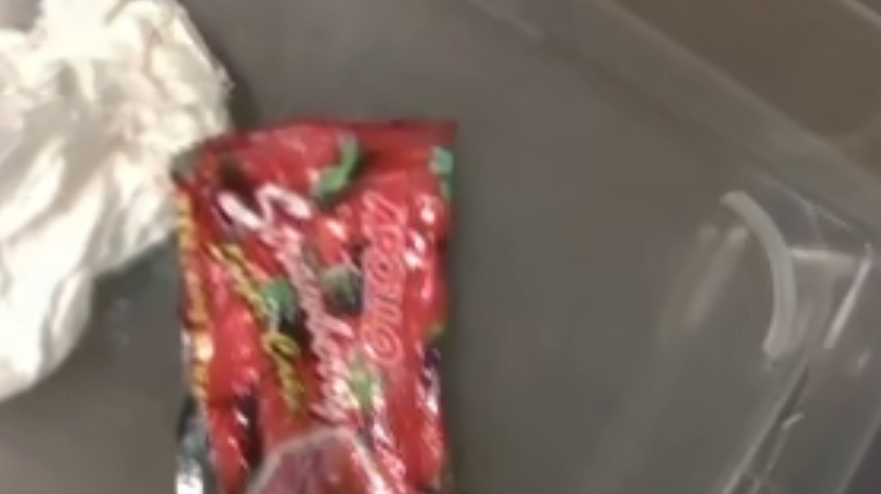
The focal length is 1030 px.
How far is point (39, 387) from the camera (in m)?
0.21
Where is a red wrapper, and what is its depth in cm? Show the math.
Location: (315, 201)
Edge pixels: (205, 440), (442, 433)
Size in pixels = sqrt((442 - 205)^2 + (440 - 433)^2) = 237 px
Physical size ≈ 4.7 cm
Distance = focal length * physical size / size in pixels = 1030 * 4.7 / 237 = 20.4 cm
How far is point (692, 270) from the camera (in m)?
0.23
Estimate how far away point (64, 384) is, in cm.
21.0
